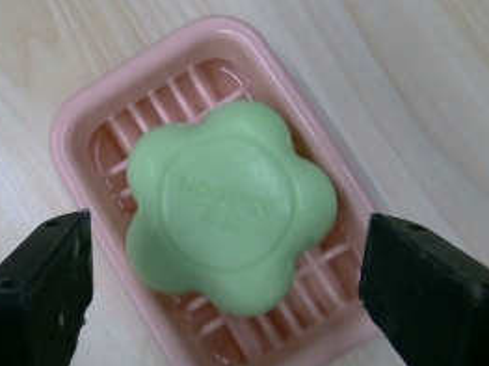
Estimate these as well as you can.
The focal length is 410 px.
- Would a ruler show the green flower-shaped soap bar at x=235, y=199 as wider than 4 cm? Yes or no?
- Yes
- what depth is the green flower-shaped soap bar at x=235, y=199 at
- 11.6 cm
